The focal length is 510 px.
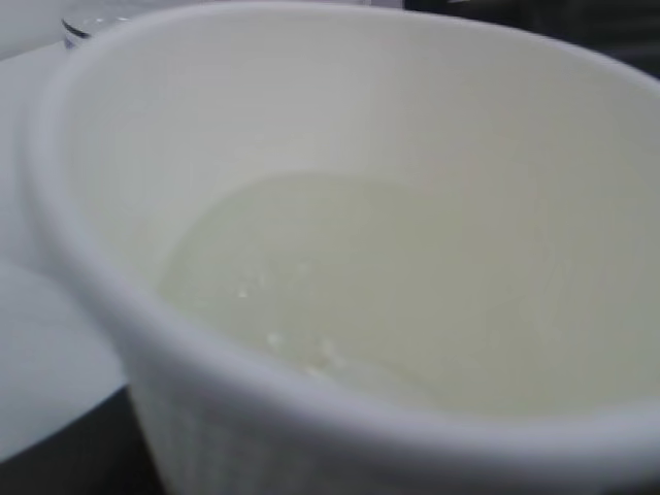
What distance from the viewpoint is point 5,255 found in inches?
10.40

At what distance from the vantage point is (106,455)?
7.7 centimetres

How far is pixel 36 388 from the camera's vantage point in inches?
8.11

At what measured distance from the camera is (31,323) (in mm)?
232

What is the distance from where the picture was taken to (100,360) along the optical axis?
0.221m

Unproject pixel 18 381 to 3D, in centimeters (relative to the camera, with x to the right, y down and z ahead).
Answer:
(-12.6, 6.1, 20.7)

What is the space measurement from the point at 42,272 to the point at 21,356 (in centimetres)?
5.3

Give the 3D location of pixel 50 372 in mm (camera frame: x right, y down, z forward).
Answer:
(-116, 59, 213)

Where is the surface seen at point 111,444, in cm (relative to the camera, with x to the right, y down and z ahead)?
(-3.4, 3.3, 7.9)

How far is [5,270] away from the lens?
0.255 metres

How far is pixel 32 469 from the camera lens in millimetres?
66

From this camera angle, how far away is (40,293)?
246 millimetres

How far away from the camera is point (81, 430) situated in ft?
0.252
